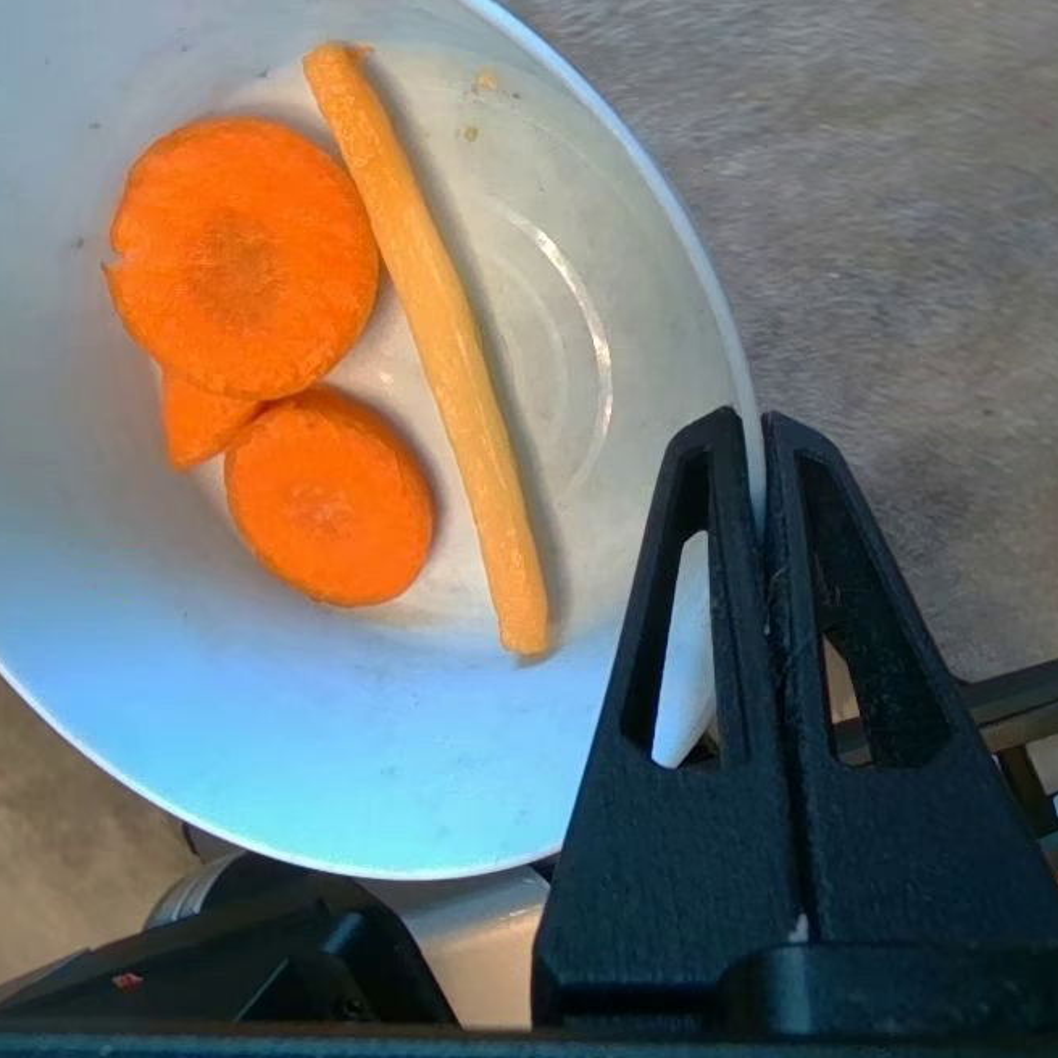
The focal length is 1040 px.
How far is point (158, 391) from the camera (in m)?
0.162
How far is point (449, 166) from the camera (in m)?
0.146
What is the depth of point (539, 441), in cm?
15.9
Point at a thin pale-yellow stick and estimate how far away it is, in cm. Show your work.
Pixel: (402, 224)
Opposite edges: (337, 44), (547, 649)
Span in the image = √((547 - 337)² + (649 - 44)²) = 640 px
Real span ≈ 9.3 cm
Depth = focal length × real span / span in the image = 1040 × 9.3 / 640 = 15.1 cm
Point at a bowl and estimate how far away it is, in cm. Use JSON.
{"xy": [345, 737], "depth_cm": 16.0}
